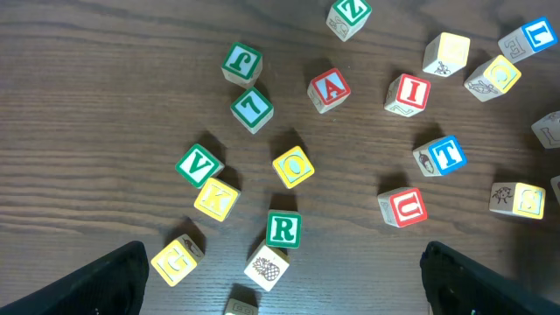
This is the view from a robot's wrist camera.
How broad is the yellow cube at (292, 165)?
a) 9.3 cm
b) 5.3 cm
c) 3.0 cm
c
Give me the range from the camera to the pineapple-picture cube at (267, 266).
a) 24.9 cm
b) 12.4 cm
a
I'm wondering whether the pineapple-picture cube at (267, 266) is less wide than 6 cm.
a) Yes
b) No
a
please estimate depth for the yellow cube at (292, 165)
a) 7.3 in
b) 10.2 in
b
